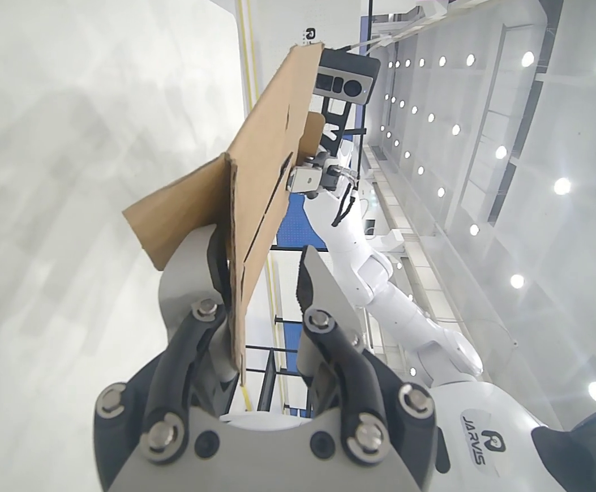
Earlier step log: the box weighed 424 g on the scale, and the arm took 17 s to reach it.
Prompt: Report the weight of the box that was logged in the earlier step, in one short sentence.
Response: The box weighed 424 g.

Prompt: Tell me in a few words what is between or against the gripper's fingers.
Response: a brown cardboard flap

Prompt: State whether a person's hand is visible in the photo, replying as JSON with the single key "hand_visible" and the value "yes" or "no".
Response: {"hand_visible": "no"}

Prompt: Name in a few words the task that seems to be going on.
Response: handling a cardboard box

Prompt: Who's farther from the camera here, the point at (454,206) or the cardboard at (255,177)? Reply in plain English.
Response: The point at (454,206), by depth.

